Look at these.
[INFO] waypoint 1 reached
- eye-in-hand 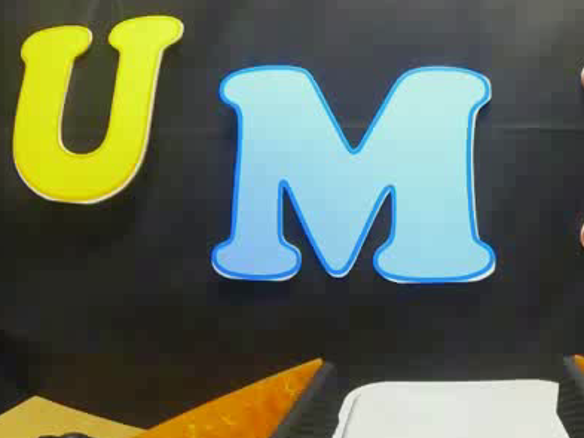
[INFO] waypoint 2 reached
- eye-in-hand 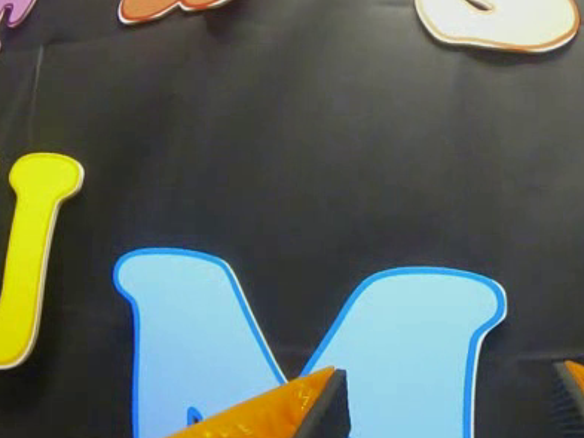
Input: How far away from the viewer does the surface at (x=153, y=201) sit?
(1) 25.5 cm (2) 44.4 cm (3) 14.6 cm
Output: 2
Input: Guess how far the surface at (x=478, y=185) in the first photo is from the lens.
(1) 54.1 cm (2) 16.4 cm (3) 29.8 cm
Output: 1
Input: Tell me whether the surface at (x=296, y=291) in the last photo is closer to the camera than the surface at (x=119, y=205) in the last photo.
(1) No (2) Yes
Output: 2
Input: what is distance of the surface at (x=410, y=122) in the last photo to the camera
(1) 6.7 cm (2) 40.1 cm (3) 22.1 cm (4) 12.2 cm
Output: 2
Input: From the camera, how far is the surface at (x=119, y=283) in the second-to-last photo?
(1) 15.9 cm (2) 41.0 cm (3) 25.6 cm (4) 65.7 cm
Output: 4
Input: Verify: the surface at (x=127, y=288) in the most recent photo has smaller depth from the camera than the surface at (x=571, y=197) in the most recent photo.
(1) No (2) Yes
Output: 1
